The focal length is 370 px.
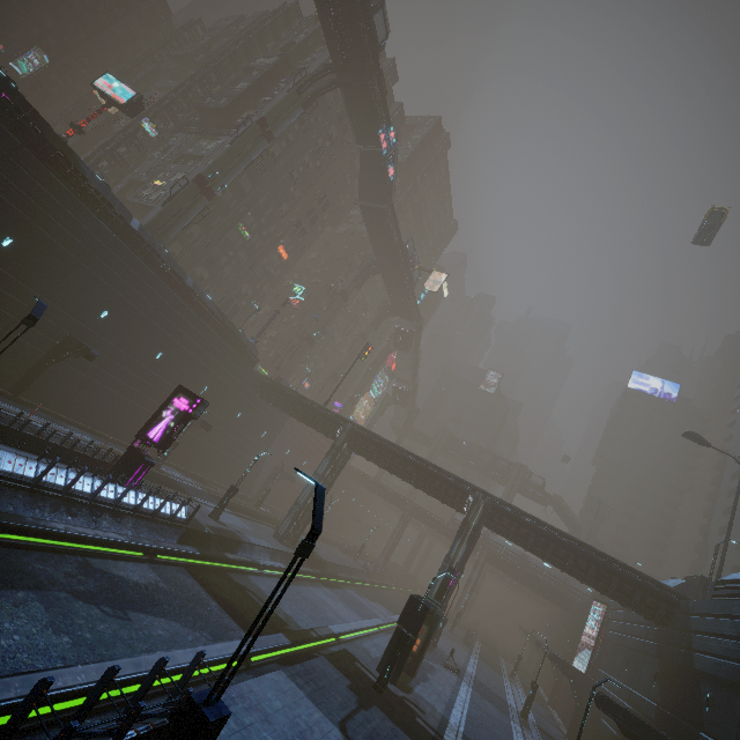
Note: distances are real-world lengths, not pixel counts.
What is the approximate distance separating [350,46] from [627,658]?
189 ft

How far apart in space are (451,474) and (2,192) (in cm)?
3404

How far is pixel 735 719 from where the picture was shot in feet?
49.7

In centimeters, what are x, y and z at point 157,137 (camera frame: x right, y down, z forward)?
(-2623, -2881, 4575)

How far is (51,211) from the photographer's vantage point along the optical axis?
22.4m

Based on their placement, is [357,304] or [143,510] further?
[357,304]

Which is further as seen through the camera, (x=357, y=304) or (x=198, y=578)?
(x=357, y=304)

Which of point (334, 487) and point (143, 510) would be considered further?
point (334, 487)

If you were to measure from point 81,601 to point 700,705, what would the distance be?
26942 millimetres

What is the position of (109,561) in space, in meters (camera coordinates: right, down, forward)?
(-10.36, 7.60, 14.70)

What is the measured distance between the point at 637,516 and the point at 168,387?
8921cm

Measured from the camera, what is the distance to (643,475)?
3120 inches

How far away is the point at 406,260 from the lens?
55.1 m

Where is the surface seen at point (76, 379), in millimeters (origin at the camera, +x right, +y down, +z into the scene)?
(-21142, 709, 26688)

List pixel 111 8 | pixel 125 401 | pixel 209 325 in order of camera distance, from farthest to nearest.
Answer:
pixel 111 8 → pixel 209 325 → pixel 125 401

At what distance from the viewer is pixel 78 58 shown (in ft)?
205

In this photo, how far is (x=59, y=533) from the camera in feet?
42.5

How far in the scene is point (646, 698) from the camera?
2227 centimetres

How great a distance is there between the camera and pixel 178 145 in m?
42.7

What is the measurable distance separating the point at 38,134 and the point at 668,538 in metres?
104

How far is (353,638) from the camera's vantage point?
23859mm

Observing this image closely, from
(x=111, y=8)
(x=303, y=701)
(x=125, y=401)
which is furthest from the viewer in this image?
(x=111, y=8)

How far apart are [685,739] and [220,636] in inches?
861
